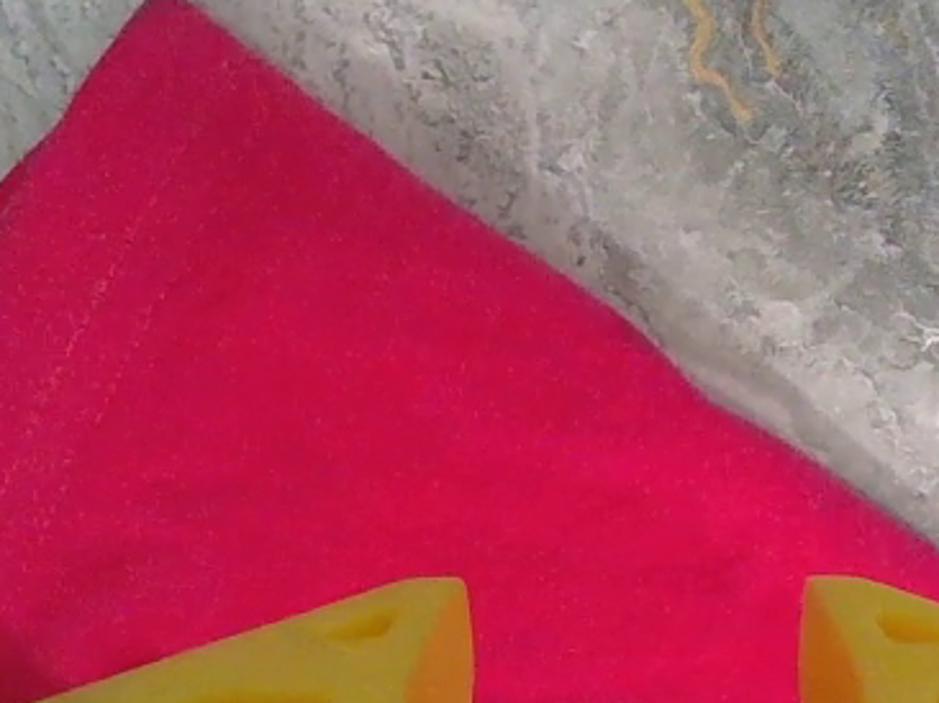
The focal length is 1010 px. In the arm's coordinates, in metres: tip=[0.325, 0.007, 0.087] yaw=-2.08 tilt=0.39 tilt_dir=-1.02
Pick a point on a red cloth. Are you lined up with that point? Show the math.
Red cloth: at (216, 381)
Where the gripper would land: (551, 436)
Offset right in the picture ≈ -0.049 m
Offset up in the picture ≈ 0.010 m
Picture right, in the arm's axes = (cos(yaw), sin(yaw)) = (cos(-2.08), sin(-2.08)) = (-0.487, -0.873)
Picture up, in the arm's axes = (-sin(yaw), cos(yaw)) = (0.873, -0.487)
Move = offset right · picture right + offset up · picture up = -0.049 · (-0.487, -0.873) + 0.010 · (0.873, -0.487) = (0.033, 0.038) m
Goal = tip + move = (0.325, 0.007) + (0.033, 0.038) = (0.358, 0.045) m
Distance to move = √(0.033² + 0.038²) = 0.050 m
Lined up (within 0.02 m)? 0.050 ≥ 0.02, so no
